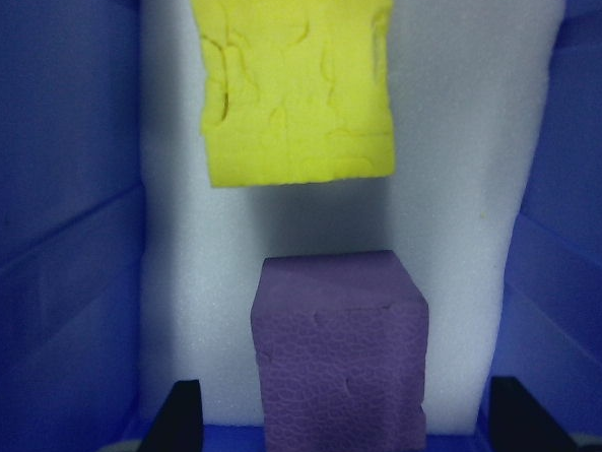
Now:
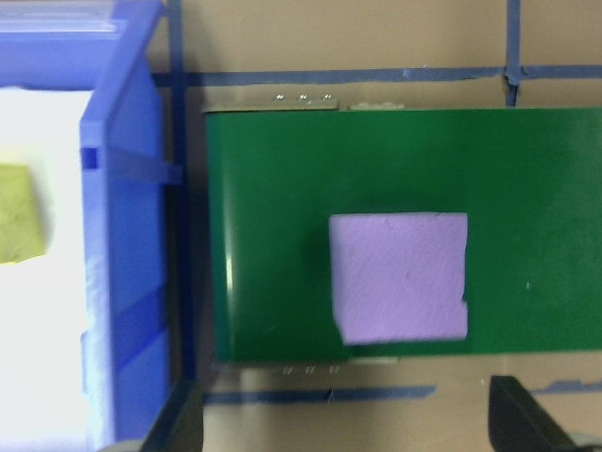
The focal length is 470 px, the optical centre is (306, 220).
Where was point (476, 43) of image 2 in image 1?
out of view
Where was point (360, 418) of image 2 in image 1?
out of view
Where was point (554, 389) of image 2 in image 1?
out of view
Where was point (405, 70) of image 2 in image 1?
out of view
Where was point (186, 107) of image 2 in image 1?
out of view
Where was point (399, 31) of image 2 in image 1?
out of view
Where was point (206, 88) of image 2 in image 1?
out of view
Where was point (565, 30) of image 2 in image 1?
out of view
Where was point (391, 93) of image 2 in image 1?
out of view
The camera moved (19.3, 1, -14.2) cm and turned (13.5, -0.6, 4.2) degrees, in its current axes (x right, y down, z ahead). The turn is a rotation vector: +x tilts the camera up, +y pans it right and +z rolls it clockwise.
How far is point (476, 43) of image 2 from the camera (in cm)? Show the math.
Match in image 1: out of view, so can't triangulate
Depth by eye: about 36.4 cm
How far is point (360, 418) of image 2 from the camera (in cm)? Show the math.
Match in image 1: out of view, so can't triangulate
Depth by eye: about 38.3 cm
